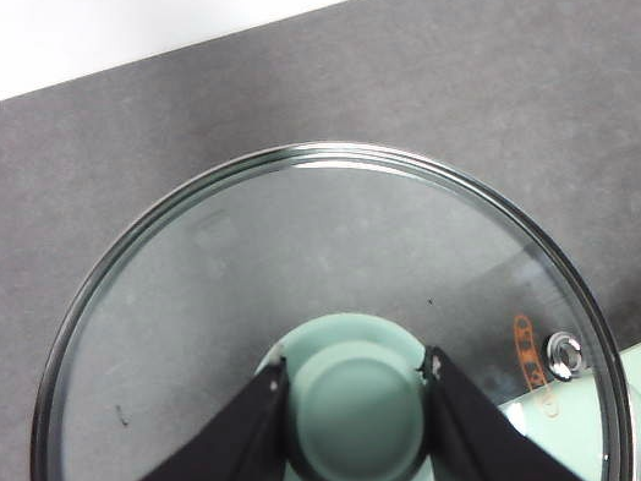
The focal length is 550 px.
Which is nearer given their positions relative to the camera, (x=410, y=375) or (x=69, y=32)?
(x=410, y=375)

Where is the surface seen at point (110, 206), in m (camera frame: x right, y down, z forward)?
(-0.164, -0.027, 0.448)

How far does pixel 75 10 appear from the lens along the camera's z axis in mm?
428

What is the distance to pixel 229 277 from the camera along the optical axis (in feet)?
1.372

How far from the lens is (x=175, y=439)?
38.7 cm

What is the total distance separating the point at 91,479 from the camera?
372mm

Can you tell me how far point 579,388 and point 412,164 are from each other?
0.082 metres

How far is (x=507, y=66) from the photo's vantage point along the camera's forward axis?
0.494 meters

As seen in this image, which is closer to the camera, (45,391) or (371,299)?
(45,391)

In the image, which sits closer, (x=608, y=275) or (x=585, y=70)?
(x=608, y=275)

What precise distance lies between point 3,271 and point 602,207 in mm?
467

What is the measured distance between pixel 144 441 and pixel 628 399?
323mm

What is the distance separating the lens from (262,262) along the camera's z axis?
16.49 inches

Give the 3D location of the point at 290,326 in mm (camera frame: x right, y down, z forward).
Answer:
(-22, 65, 421)

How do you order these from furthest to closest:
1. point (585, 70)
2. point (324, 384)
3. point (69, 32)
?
point (585, 70), point (69, 32), point (324, 384)

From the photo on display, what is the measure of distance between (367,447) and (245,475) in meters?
0.027

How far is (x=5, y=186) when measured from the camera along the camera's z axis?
0.455m

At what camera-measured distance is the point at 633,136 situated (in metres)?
0.465

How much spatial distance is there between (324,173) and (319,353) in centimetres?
7.6

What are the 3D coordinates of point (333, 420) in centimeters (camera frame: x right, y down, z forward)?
(0.2, 3.4, 10.5)

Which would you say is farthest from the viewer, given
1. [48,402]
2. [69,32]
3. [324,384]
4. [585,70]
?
[585,70]

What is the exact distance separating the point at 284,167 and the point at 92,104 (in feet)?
1.216

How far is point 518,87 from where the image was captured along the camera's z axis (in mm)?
485
